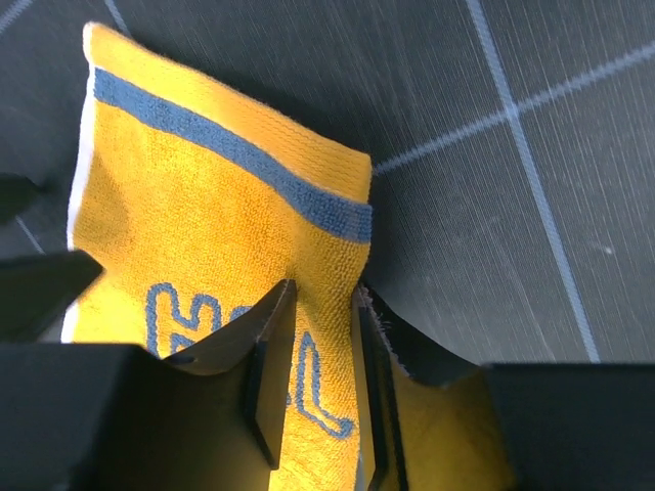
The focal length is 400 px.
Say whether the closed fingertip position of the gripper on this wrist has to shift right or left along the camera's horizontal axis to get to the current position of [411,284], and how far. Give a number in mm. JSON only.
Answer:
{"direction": "right", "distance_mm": 33}

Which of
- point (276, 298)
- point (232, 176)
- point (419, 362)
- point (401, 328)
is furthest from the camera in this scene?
point (232, 176)

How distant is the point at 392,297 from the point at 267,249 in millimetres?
50

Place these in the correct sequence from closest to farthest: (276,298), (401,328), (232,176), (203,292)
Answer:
1. (401,328)
2. (276,298)
3. (232,176)
4. (203,292)

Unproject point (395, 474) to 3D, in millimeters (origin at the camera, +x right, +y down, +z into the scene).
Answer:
(12, 40, 70)

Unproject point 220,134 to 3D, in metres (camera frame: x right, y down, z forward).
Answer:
(-0.037, -0.038, 0.137)

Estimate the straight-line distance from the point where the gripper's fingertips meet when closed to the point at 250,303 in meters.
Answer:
0.03

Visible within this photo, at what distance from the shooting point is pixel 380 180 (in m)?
0.14

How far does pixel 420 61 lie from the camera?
0.390 feet

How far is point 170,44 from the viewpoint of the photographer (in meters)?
0.14

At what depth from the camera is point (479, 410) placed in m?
0.04

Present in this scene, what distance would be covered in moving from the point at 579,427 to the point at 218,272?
0.14 meters

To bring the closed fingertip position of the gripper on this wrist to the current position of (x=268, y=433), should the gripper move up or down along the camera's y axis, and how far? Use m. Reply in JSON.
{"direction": "down", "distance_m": 0.022}

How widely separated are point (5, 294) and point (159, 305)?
57mm

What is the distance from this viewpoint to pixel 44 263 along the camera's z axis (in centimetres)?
12.9

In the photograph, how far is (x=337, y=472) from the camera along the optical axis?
170mm

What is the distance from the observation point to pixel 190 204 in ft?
0.50

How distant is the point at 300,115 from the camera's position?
0.440 feet

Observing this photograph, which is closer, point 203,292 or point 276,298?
point 276,298

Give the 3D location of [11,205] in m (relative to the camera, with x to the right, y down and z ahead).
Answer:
(-0.136, -0.017, 0.169)

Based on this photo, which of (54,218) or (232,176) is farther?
(54,218)

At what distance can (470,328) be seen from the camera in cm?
14.6

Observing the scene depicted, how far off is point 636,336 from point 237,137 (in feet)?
0.48

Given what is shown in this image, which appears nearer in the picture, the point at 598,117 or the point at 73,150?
the point at 598,117

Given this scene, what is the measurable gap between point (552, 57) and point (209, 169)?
0.371ft

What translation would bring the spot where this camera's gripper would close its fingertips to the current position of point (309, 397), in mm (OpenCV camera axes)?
(-5, 43, 10)

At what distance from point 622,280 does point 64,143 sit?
0.700ft
